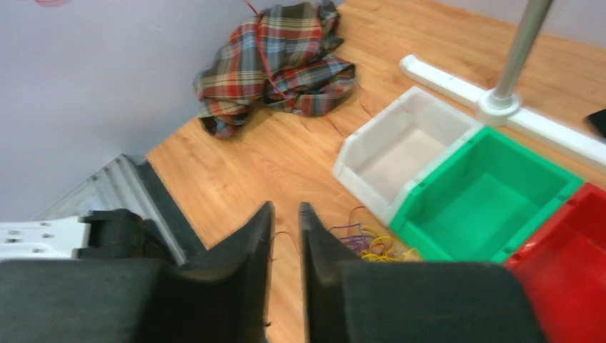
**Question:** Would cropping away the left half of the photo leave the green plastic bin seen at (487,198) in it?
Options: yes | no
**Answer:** yes

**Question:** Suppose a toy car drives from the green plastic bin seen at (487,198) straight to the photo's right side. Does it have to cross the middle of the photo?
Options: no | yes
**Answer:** no

